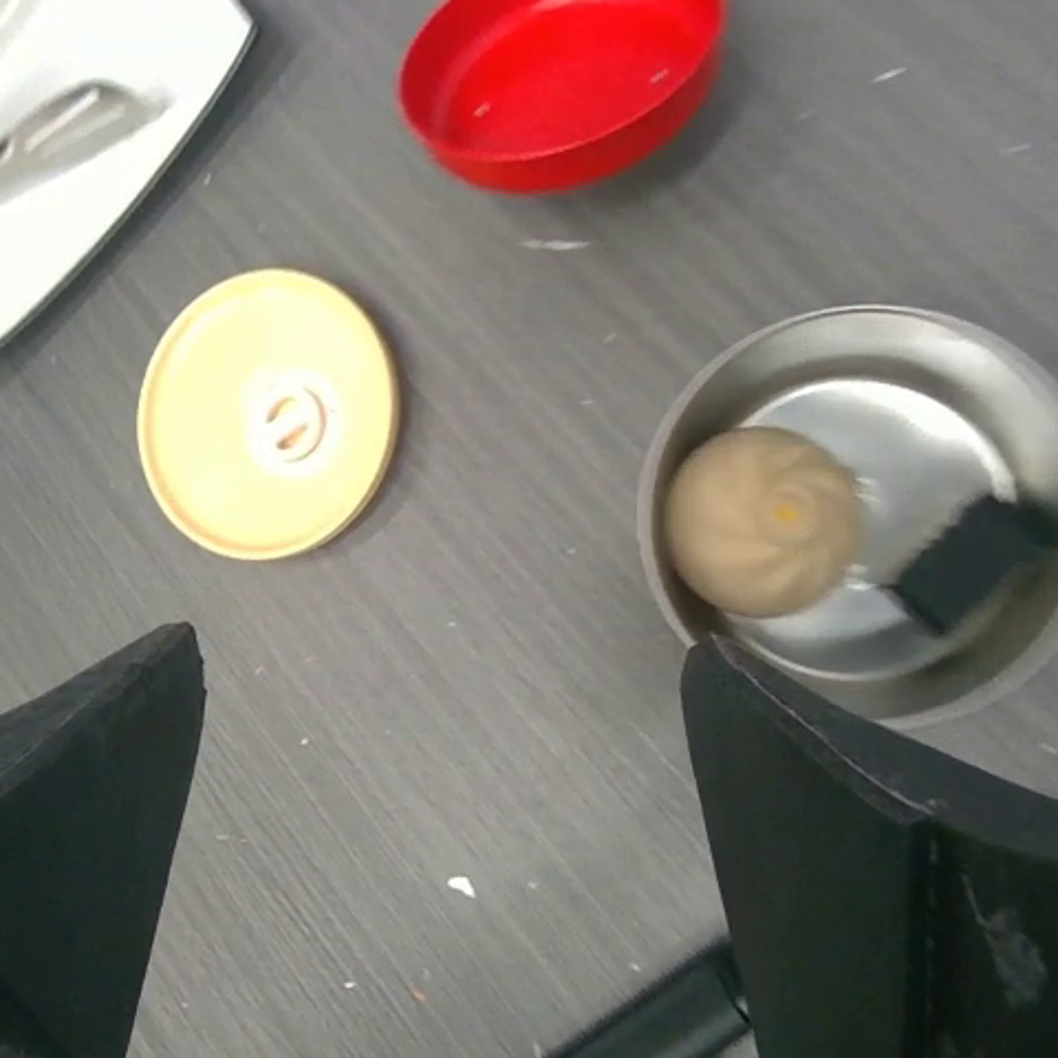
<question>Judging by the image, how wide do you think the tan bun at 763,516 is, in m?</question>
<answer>I'd put it at 0.058 m.</answer>
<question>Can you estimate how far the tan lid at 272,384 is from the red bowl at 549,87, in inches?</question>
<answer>6.1 in</answer>
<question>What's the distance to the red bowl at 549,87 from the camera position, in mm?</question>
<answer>That's 352 mm.</answer>
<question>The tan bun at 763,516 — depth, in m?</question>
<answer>That's 0.278 m.</answer>
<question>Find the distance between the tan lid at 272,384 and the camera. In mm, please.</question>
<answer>I'd estimate 381 mm.</answer>
